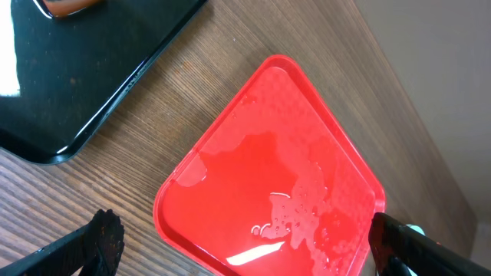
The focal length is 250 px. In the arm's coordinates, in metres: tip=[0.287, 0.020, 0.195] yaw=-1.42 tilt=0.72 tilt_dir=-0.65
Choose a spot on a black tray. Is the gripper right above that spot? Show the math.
Black tray: at (86, 54)
Spot straight below the gripper: (142, 172)
Error right in the image ≈ -0.054 m
Error up in the image ≈ 0.117 m
Image right, in the arm's axes = (cos(yaw), sin(yaw)) = (cos(-1.42), sin(-1.42)) = (0.150, -0.989)
Image up, in the arm's axes = (-sin(yaw), cos(yaw)) = (0.989, 0.150)
Move = error right · image right + error up · image up = -0.054 · (0.150, -0.989) + 0.117 · (0.989, 0.150) = (0.108, 0.071) m
Target = tip + move = (0.287, 0.020) + (0.108, 0.071) = (0.395, 0.091) m
Length of the move = √(0.108² + 0.071²) = 0.129 m
Lined up (within 0.02 m)? 0.129 ≥ 0.02, so no
